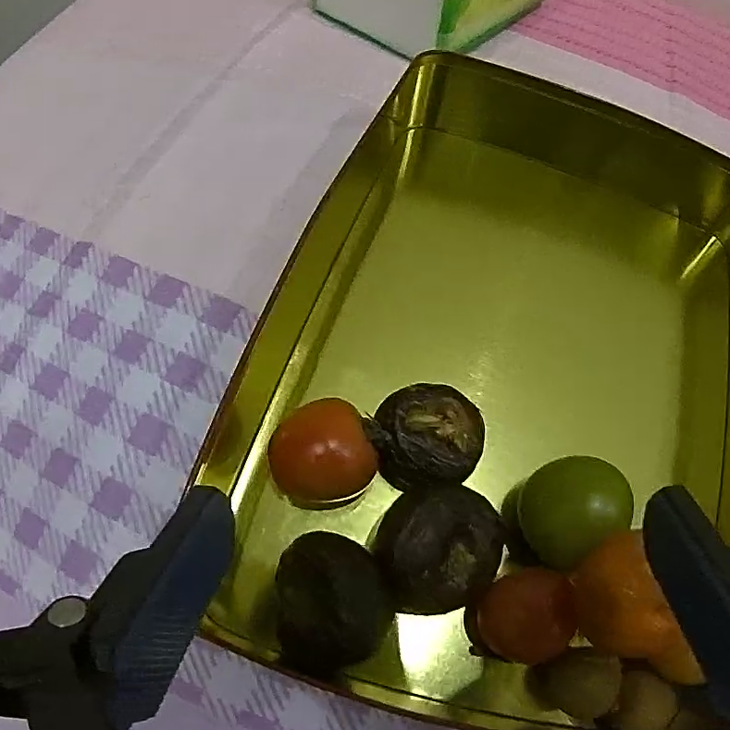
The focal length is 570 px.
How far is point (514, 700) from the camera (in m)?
0.160
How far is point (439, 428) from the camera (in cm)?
17.7
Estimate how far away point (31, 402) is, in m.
0.178
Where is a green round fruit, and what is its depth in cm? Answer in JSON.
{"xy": [579, 499], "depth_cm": 16.5}
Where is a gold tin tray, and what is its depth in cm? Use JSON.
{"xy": [523, 244], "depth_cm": 24.3}
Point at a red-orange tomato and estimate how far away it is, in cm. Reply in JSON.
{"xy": [322, 457], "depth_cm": 16.6}
